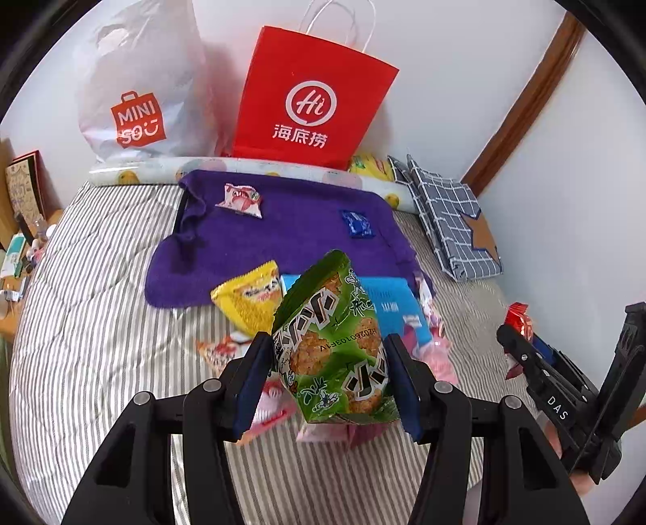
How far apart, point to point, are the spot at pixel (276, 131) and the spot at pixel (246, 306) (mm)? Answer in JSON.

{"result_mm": 322}

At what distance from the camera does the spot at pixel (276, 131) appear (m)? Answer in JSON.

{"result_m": 0.370}

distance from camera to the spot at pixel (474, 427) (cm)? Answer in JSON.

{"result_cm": 6.1}

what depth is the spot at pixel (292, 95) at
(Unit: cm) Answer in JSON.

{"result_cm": 32.1}

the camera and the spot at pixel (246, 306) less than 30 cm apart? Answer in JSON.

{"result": true}

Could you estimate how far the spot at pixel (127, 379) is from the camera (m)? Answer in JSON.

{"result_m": 0.161}

